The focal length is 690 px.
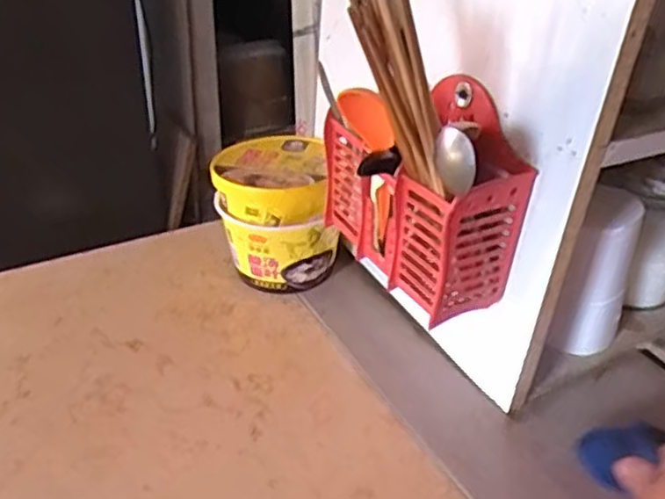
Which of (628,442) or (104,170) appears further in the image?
(104,170)

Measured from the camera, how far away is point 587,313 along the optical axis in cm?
60.3

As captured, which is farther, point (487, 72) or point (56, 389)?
point (56, 389)

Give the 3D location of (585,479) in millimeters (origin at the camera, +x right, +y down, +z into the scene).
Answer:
(192, 174, 524)

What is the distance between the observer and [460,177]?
0.448 m

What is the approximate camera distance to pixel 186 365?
0.636 m

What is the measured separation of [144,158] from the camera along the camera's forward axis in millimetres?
1894

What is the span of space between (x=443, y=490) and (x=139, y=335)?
324mm

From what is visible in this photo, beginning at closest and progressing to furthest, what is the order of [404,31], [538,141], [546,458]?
[404,31], [538,141], [546,458]

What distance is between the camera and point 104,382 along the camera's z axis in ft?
2.029

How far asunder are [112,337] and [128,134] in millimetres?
1268

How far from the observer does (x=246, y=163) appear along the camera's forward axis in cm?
71.1

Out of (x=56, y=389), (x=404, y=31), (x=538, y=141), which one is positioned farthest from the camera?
(x=56, y=389)

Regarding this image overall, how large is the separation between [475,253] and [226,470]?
0.839 feet

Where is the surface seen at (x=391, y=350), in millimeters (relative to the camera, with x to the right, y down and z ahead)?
(56, 97, 662)

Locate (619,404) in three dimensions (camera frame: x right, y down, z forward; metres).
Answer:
(0.245, 0.132, 0.589)

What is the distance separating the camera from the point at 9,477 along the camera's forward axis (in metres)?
0.531

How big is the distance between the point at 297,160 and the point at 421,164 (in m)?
0.258

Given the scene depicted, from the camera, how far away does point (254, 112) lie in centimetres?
174.2

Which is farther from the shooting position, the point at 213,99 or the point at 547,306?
the point at 213,99

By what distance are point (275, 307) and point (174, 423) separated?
0.176m

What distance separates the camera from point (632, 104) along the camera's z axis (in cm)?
49.2

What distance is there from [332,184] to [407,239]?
10.7cm
